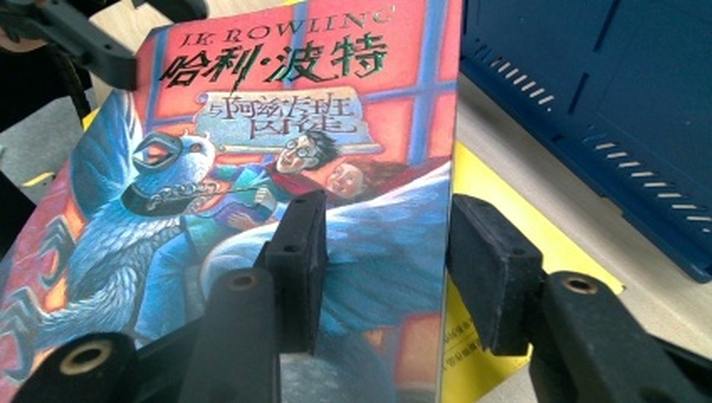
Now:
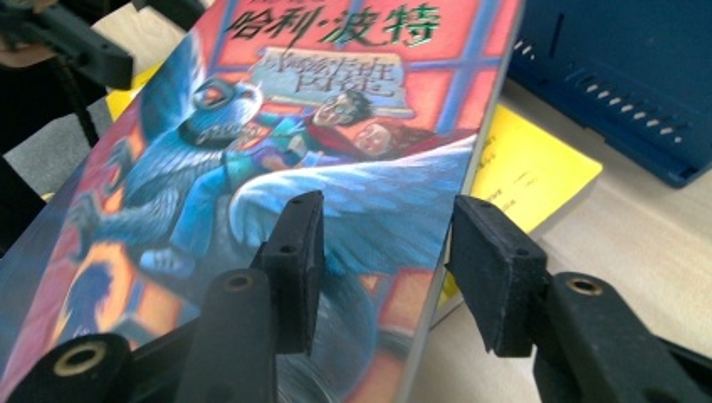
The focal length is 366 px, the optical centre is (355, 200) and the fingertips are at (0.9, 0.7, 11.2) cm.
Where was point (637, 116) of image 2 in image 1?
[663, 196]
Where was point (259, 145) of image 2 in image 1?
[221, 203]
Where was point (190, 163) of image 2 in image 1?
[144, 235]
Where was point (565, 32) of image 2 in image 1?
[587, 91]
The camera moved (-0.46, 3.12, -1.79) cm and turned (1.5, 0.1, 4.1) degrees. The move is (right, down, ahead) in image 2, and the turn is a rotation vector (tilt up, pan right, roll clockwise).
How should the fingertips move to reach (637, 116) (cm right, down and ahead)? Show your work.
Match in image 1: (663, 196)
Lens distortion: small
With the camera's turn undone = (663, 196) rotated by (-1.5, -0.1, -4.1) degrees = (661, 184)
Parallax in y = 184 - 116 = 68 px
Pixels from centre = 184 - 200 = -16 px
Depth = (focal length × move down - pixels from centre × move ahead) / parallax = (366 × 3.12 - (-16) × (-1.79)) / 68 = (1141.92 - 28.64) / 68 = 1113.28 / 68 = 16.4 cm
Right of the camera ≈ 12.8 cm
Down from the camera ≈ -3.8 cm
Offset = (right, down, depth) - fingertips = (12.8, -3.8, 16.4) - (0.9, 0.7, 11.2) = (11.9, -4.5, 5.2) cm
Between the fingers? no
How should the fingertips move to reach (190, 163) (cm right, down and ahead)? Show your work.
Match in image 1: (144, 235)
Lens distortion: small
With the camera's turn undone = (144, 235) rotated by (-1.5, -0.1, -4.1) degrees = (146, 260)
Parallax in y = 260 - 163 = 97 px
Pixels from centre = 260 - 200 = 60 px
Depth = (focal length × move down - pixels from centre × move ahead) / parallax = (366 × 3.12 - 60 × (-1.79)) / 97 = (1141.92 - (-107.4)) / 97 = 1249.32 / 97 = 12.9 cm
Right of the camera = (x - centre x) × depth / focal length = (190 - 355) × 12.9 / 366 = -5.8 cm
Down from the camera = (y - centre y) × depth / focal length = (163 - 200) × 12.9 / 366 = -1.3 cm
Offset = (right, down, depth) - fingertips = (-5.8, -1.3, 12.9) - (0.9, 0.7, 11.2) = (-6.7, -2.0, 1.7) cm
Between the fingers? no
